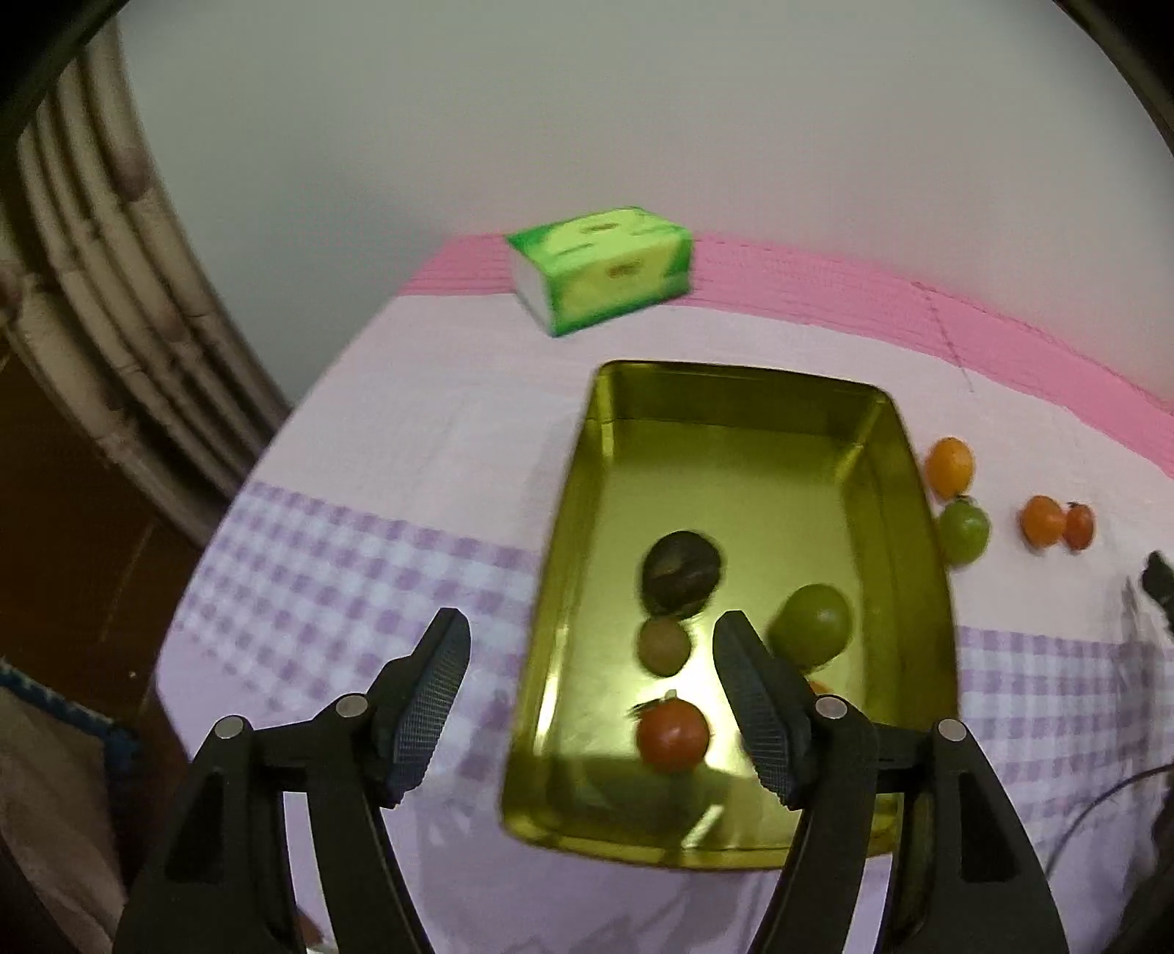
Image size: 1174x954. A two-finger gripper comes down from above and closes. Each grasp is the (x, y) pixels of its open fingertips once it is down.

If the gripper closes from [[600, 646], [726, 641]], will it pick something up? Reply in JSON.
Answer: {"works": true}

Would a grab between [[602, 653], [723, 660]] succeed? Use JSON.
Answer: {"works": true}

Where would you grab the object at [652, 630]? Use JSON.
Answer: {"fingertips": [[612, 640], [715, 659]]}

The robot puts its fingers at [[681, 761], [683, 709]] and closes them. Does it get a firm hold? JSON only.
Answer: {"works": false, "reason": "too_narrow"}

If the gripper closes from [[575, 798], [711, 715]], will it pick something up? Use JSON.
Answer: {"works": false, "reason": "blocked"}

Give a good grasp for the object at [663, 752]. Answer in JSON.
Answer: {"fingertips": [[622, 689], [717, 777]]}

